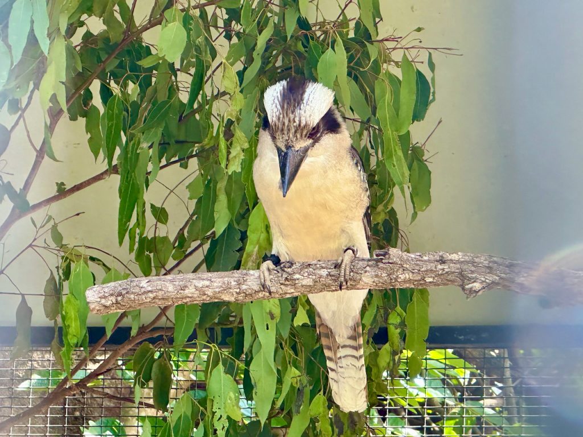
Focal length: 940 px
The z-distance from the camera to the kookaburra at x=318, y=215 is 110 cm.
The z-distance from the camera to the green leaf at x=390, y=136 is 102 cm.
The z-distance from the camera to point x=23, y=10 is 90 cm.
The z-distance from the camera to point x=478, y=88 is 150 cm.
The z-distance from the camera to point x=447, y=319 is 153 cm.
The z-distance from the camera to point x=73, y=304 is 106 cm.
